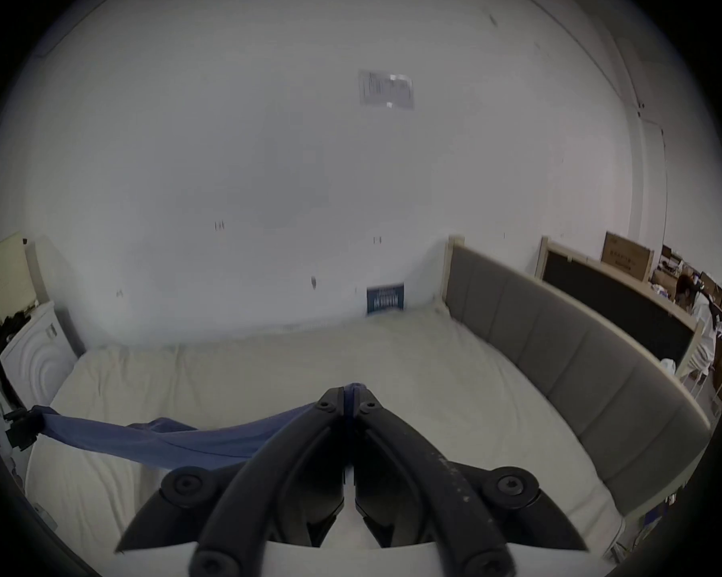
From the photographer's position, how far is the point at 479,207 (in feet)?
3.159

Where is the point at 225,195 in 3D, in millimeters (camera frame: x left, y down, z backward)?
(485, -340, -684)

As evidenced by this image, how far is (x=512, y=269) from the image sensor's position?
0.616 meters

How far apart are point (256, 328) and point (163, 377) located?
45.0cm

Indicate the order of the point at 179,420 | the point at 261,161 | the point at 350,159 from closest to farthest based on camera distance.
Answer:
the point at 179,420 → the point at 261,161 → the point at 350,159

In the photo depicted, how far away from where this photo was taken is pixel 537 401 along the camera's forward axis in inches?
17.51

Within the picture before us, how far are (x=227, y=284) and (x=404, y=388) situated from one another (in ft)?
2.478

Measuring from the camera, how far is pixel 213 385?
59.0 centimetres

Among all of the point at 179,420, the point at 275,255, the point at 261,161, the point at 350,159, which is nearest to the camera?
the point at 179,420

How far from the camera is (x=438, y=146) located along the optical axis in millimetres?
803

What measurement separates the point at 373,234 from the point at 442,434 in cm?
73.1

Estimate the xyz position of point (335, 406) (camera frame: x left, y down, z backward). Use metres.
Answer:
(0.010, 0.050, -0.088)

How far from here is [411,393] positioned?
0.579 meters

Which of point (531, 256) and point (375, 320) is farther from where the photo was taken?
point (531, 256)

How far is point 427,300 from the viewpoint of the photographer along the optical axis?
3.571 ft

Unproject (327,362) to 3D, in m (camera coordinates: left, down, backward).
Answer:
(0.111, 0.244, -0.717)

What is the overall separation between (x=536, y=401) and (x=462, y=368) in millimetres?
258

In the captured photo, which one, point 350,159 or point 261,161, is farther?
point 350,159

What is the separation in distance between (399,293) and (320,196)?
54.6 centimetres

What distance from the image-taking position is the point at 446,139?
0.798 metres

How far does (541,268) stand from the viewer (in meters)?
1.232

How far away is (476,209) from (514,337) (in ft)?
2.147

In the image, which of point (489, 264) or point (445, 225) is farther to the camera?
point (445, 225)
